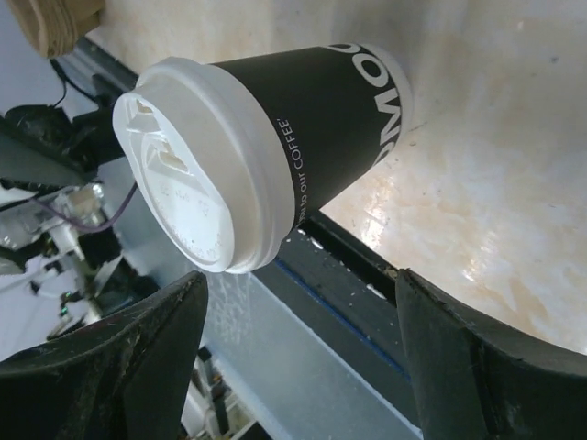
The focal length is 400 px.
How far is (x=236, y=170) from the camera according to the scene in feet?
0.429

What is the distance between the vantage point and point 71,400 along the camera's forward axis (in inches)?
2.57

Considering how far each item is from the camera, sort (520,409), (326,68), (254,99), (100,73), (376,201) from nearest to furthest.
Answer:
(520,409) < (254,99) < (326,68) < (376,201) < (100,73)

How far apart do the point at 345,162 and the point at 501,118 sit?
0.073m

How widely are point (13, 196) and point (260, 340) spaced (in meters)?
0.333

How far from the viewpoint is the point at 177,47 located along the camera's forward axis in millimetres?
359

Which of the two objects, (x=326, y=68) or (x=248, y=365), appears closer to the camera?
(x=326, y=68)

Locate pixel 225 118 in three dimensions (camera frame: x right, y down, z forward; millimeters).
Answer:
(-22, -33, 130)

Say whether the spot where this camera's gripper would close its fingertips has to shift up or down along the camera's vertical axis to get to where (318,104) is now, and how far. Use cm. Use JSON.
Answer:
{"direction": "up", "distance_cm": 6.7}

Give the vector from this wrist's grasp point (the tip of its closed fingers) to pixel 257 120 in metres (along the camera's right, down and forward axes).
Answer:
(-0.015, -0.055, -0.012)

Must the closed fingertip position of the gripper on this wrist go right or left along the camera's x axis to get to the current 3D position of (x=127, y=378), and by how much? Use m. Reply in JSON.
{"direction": "left", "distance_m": 0.038}

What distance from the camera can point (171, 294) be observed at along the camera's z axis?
11.4cm

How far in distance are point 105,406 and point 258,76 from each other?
11.9cm

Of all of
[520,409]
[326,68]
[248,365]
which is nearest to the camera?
[520,409]

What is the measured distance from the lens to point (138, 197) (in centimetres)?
67.2

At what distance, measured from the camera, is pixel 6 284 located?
11.033ft

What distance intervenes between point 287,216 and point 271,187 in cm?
1.6

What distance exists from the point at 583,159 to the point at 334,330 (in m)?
0.261

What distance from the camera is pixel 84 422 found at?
69 millimetres

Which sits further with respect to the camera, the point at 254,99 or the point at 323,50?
the point at 323,50

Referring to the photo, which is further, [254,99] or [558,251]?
[558,251]

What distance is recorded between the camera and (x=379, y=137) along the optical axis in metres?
0.184

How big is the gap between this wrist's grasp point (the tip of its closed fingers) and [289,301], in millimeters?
268

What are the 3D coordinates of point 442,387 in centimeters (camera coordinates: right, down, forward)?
(3.8, 4.2, 9.8)

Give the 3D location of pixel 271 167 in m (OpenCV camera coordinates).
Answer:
(-0.008, -0.018, 0.137)

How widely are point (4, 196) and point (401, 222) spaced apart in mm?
419

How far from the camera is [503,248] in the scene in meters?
0.200
